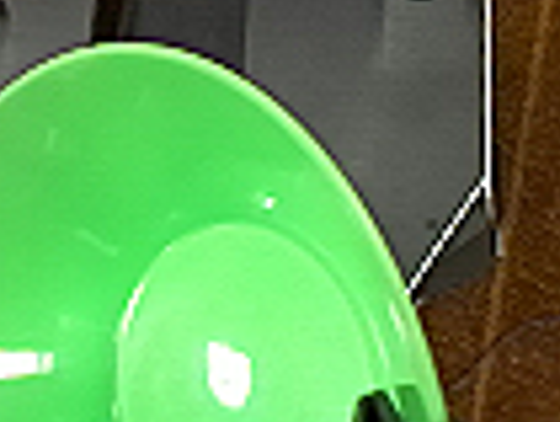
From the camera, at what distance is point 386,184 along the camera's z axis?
413mm

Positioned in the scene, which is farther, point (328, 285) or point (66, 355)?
point (66, 355)

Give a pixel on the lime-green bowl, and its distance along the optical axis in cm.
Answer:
(141, 285), 19.8 cm

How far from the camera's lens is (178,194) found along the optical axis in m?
0.187

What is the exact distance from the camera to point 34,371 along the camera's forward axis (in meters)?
0.188

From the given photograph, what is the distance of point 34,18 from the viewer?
0.577m

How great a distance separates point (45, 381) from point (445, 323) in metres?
0.577

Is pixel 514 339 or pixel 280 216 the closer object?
pixel 280 216

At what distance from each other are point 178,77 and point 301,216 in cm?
5.7

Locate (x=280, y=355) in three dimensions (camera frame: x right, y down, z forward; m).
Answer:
(0.000, 0.048, 0.161)

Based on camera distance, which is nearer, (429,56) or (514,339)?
(429,56)

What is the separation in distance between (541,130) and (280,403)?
23.84 inches

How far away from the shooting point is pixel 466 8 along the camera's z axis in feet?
1.302

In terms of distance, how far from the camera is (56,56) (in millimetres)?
558

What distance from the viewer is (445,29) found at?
40.2 centimetres

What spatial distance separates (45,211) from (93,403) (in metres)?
0.075

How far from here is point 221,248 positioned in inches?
7.15

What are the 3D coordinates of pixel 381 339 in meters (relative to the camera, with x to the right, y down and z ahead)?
(0.028, 0.036, 0.132)
